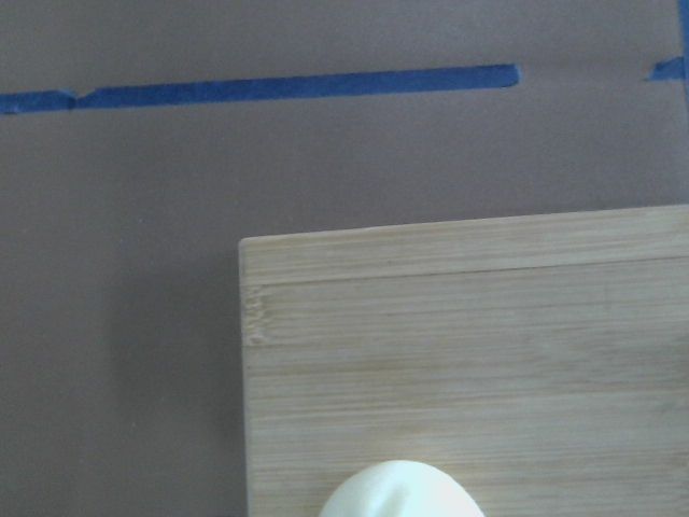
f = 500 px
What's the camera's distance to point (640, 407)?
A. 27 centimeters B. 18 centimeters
B. 18 centimeters
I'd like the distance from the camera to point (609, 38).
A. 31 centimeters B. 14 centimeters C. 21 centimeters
C. 21 centimeters
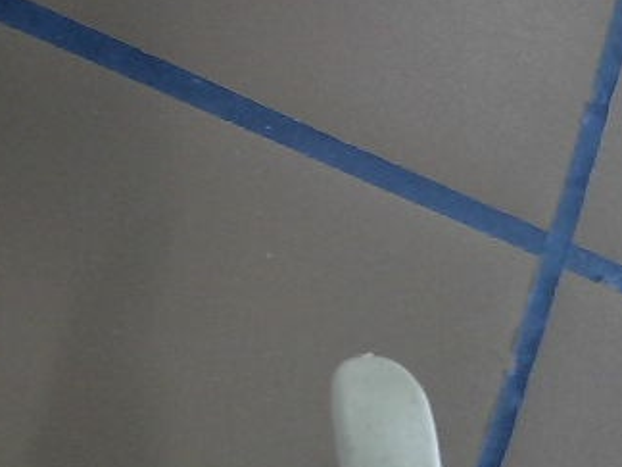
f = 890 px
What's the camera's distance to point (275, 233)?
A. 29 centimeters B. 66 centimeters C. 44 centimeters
A. 29 centimeters
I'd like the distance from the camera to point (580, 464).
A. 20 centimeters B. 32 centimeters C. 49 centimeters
B. 32 centimeters
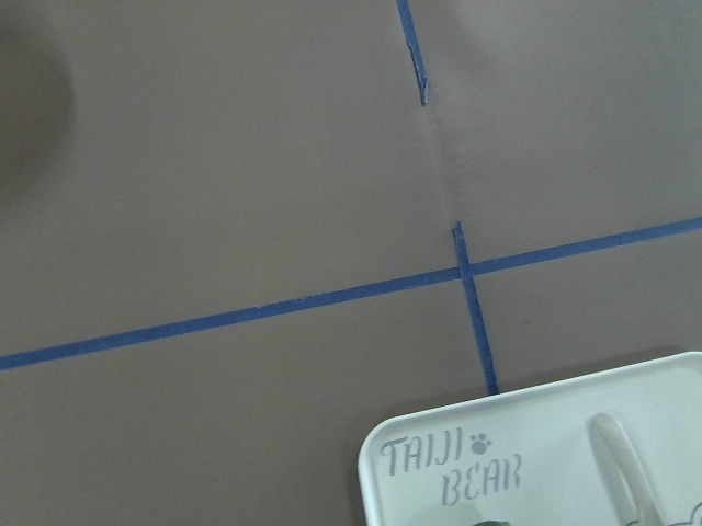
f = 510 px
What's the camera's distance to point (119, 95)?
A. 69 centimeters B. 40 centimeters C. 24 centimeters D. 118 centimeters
B. 40 centimeters
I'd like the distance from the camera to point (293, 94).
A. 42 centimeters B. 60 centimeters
A. 42 centimeters
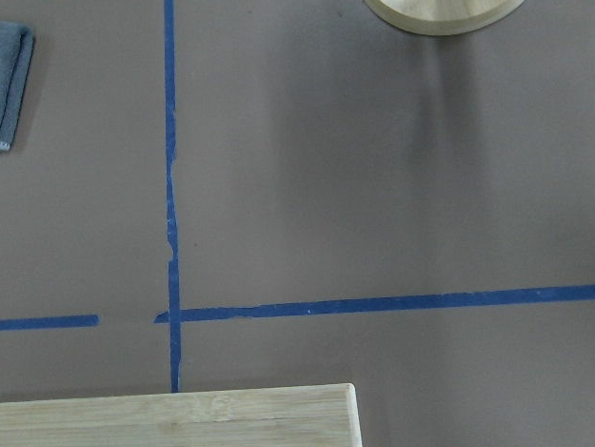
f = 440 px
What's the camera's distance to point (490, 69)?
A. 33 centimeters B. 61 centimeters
A. 33 centimeters
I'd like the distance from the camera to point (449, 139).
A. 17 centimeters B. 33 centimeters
B. 33 centimeters
